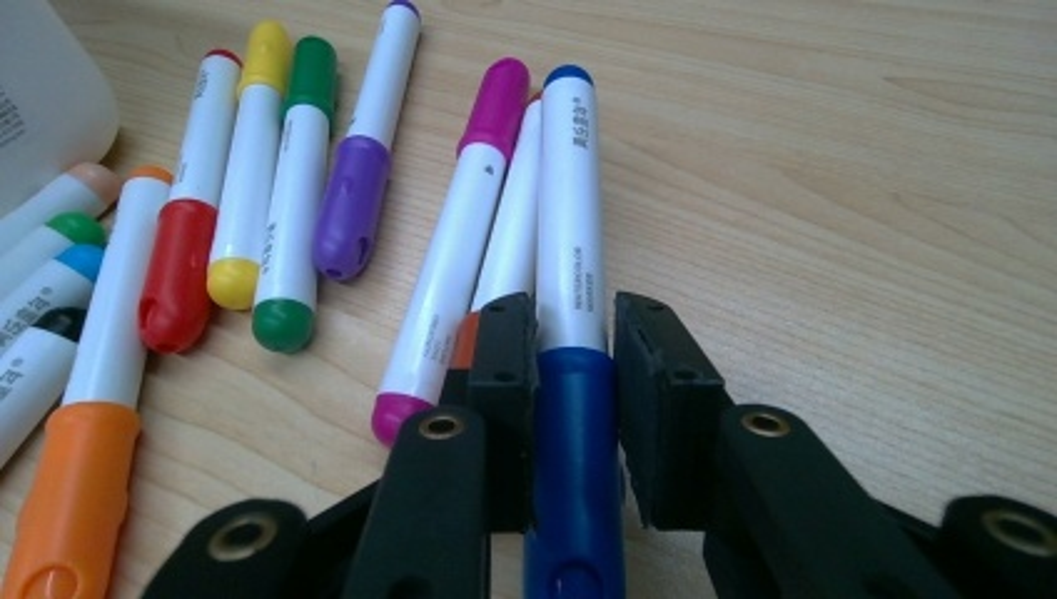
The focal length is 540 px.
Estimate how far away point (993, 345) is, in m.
0.126
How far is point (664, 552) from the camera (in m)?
0.106
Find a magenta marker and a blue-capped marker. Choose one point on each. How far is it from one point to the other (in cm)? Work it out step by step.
Magenta marker: pixel (454, 235), depth: about 13.4 cm
Blue-capped marker: pixel (572, 188), depth: about 11.7 cm
Difference in the image plane: about 2.9 cm
Depth difference = 13.4 - 11.7 = 1.7 cm
Total distance = sqrt(difference in the image plane^2 + depth difference^2) = sqrt(2.9^2 + 1.7^2) = 3.4 cm
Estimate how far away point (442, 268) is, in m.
0.126
